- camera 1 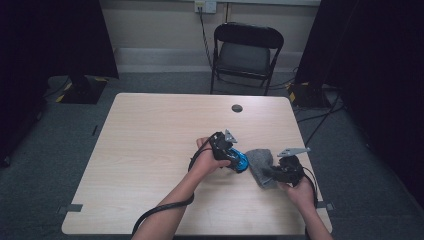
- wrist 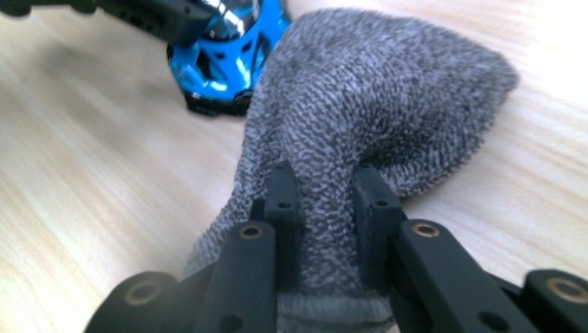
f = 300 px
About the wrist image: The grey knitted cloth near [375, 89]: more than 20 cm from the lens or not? no
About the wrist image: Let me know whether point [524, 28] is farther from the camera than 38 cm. no
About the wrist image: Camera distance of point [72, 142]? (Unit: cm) roughly 17.0 cm
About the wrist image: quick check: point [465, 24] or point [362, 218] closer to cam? point [362, 218]
